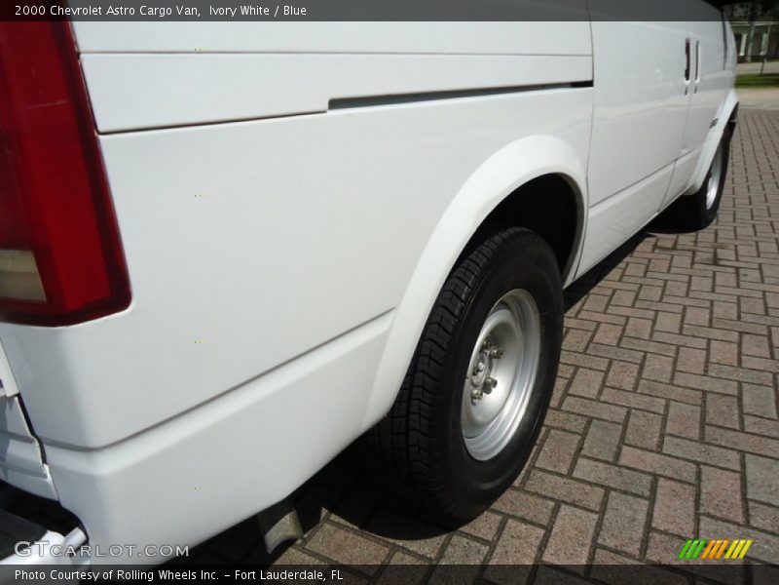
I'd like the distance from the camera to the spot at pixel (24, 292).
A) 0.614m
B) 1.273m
B
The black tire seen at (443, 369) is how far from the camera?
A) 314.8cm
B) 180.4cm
B
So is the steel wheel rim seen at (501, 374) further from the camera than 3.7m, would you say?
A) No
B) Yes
A
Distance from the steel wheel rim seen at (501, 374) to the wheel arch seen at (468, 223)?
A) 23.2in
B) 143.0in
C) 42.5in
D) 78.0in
A
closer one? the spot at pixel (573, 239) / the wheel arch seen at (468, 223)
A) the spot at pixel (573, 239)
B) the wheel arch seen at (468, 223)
B
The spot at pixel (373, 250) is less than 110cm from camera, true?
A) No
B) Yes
A
